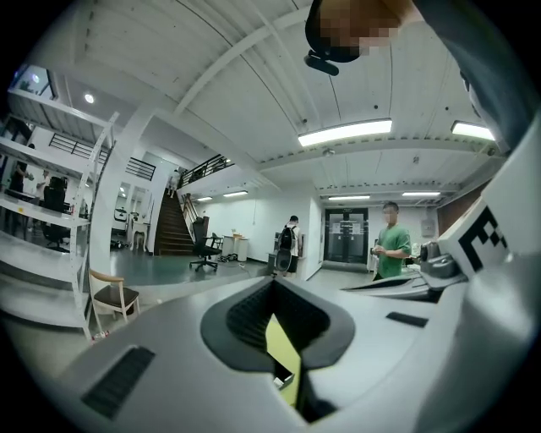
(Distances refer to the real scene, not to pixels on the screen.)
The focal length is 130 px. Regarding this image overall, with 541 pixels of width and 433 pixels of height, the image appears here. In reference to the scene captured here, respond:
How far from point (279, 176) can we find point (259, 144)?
1.284m

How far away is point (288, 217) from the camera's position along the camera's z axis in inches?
134.74

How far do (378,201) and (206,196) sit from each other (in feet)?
21.768

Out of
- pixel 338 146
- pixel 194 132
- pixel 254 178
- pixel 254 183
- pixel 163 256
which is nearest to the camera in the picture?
pixel 194 132

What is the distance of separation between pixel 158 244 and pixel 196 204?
257.5cm

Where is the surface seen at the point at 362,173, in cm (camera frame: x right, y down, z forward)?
(212.6, -97.7, 251.4)

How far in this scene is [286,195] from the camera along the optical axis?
358.0 centimetres

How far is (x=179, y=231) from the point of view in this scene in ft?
10.887

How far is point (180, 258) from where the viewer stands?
2542 millimetres

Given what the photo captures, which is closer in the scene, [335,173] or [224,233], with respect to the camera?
[335,173]

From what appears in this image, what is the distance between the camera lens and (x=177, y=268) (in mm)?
1919

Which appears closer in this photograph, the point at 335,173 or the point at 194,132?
the point at 194,132

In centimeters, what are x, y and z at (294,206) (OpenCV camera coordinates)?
(64.3, -24.1, 340.3)

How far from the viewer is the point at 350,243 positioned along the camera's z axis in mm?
4420

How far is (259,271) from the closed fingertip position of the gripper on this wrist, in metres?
3.095

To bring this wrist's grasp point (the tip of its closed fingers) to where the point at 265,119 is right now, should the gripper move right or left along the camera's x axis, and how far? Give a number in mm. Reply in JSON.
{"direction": "left", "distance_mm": 79}

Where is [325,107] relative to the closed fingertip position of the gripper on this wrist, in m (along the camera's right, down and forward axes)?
(0.666, -1.379, 1.101)

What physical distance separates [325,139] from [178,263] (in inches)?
129.95

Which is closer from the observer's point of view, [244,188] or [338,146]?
[338,146]

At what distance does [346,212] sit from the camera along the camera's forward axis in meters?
4.685

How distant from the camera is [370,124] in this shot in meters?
0.946

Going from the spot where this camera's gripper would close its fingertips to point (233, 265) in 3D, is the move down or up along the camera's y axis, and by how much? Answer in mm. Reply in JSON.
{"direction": "down", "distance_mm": 1162}

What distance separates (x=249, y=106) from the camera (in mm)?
1346

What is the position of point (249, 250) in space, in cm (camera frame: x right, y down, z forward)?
(-65.5, 109.3, 384.0)

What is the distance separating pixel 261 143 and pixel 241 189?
2512 millimetres

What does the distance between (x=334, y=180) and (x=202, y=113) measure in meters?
3.182

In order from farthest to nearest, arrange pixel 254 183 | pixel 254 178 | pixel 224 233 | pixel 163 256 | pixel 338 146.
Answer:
1. pixel 224 233
2. pixel 254 183
3. pixel 254 178
4. pixel 163 256
5. pixel 338 146
